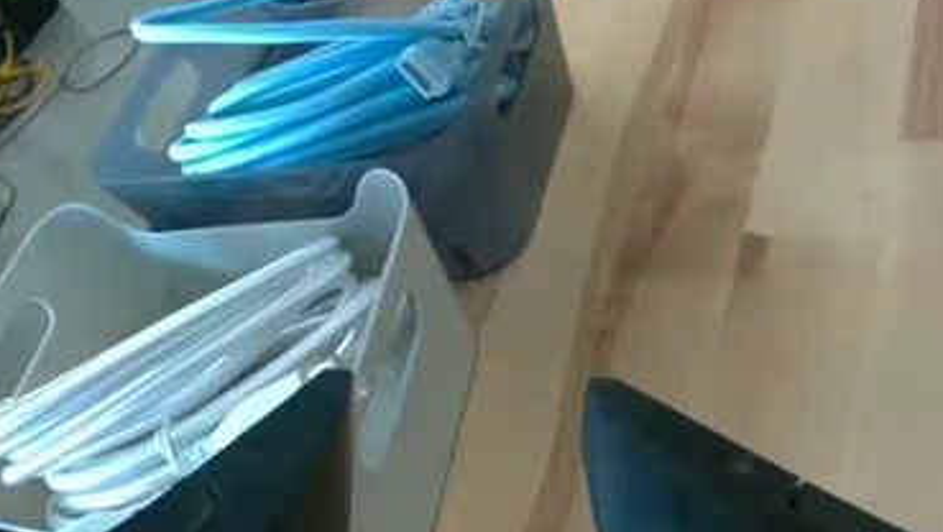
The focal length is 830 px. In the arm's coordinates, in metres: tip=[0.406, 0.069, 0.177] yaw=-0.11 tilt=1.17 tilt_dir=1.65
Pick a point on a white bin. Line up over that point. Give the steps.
White bin: at (98, 274)
Where the gripper would land: below the picture
Error right in the picture ≈ -0.216 m
Error up in the picture ≈ 0.212 m
Picture right, in the arm's axes = (cos(yaw), sin(yaw)) = (cos(-0.11), sin(-0.11)) = (0.994, -0.110)
Picture up, in the arm's axes = (-sin(yaw), cos(yaw)) = (0.110, 0.994)
Move = error right × picture right + error up × picture up = -0.216 × (0.994, -0.110) + 0.212 × (0.110, 0.994) = (-0.191, 0.234) m
Target = tip + move = (0.406, 0.069) + (-0.191, 0.234) = (0.215, 0.303) m
Length of the move = √((-0.191)² + 0.234²) = 0.302 m
Lined up already (within 0.02 m)? 0.302 ≥ 0.02, so no
